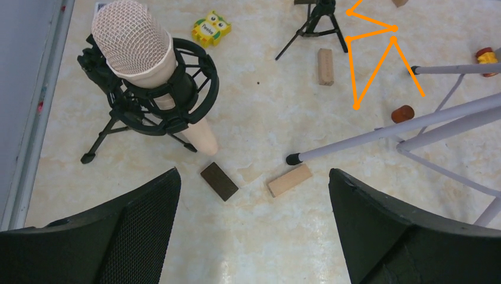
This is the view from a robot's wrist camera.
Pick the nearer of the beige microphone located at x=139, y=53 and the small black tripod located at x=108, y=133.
That would be the beige microphone.
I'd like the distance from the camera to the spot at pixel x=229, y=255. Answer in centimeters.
38.9cm, roughly.
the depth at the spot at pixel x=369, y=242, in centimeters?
Roughly 9.7cm.
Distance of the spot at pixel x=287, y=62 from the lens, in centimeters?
The depth is 50.4cm.
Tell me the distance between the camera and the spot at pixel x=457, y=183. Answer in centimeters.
Somewhere near 48.5cm.
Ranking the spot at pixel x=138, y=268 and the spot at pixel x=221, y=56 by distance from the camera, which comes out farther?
The spot at pixel x=221, y=56 is further.
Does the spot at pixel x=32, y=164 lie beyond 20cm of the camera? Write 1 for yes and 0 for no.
1
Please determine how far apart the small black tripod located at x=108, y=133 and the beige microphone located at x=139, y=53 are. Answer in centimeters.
approx 27.0cm
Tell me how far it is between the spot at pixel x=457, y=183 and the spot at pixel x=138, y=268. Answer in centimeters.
58.4cm
